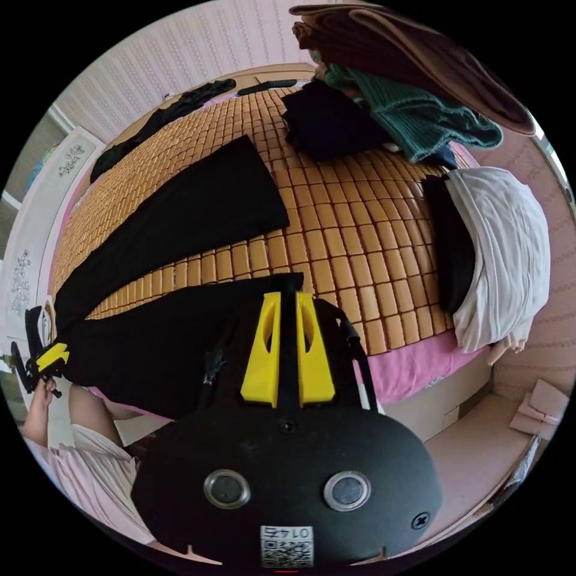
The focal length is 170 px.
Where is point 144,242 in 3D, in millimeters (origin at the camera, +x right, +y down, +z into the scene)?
(-260, -95, 230)

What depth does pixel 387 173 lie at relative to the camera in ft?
0.698

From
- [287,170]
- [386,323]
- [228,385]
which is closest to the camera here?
[228,385]

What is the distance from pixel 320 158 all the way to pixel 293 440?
1.032 feet

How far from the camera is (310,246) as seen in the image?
0.666ft

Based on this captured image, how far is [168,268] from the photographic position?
21.9 cm

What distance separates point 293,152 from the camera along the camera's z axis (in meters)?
0.238

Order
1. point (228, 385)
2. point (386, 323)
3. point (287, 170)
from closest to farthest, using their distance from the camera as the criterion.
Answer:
point (228, 385)
point (386, 323)
point (287, 170)

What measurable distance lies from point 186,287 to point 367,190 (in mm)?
299

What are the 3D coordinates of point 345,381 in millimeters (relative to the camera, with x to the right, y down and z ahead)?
(23, 36, 62)

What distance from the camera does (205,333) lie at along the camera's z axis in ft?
0.635

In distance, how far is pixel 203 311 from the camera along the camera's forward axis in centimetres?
19.7

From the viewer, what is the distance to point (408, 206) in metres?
0.199

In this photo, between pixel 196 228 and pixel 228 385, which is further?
pixel 196 228

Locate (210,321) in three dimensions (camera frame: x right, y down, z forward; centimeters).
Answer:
(-9.7, 3.3, 19.5)

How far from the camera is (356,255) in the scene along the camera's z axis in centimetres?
19.7

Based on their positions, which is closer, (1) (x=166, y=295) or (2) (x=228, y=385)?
(2) (x=228, y=385)

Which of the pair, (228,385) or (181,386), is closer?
(228,385)

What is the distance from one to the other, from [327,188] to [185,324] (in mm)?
276

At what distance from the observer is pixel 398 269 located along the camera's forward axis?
0.617ft

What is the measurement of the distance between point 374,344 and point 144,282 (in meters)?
0.355

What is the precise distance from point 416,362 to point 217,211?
1.127 ft

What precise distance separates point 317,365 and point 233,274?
171 mm
